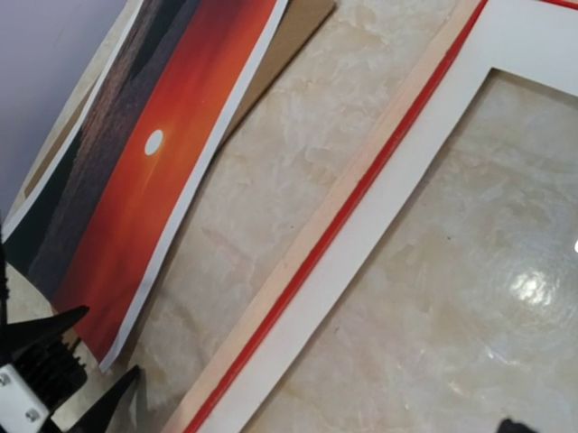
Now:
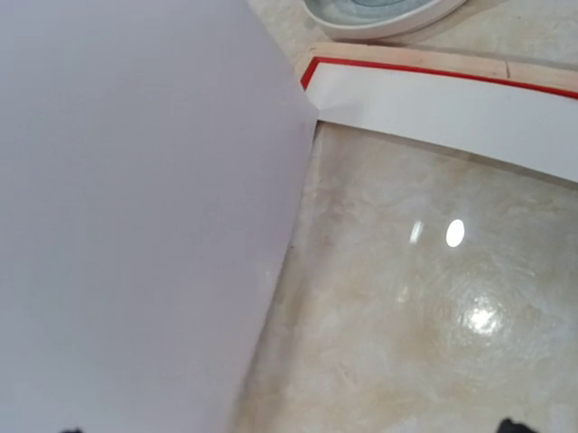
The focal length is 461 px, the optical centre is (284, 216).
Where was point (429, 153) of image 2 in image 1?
out of view
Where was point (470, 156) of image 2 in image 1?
out of view
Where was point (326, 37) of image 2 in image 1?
out of view
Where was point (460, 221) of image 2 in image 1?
out of view
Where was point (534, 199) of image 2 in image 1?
out of view
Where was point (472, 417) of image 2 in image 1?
out of view
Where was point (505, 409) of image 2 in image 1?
out of view
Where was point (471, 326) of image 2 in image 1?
out of view
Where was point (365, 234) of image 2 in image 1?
[556, 239]
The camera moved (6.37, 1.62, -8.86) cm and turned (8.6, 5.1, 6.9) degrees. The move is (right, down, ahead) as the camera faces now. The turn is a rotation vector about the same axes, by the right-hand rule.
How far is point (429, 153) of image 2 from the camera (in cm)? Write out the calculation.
Same point in image 1: out of view, so can't triangulate
Estimated depth ≈ 29.9 cm
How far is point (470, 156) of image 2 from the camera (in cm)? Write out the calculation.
Same point in image 1: out of view, so can't triangulate
Estimated depth ≈ 28.2 cm
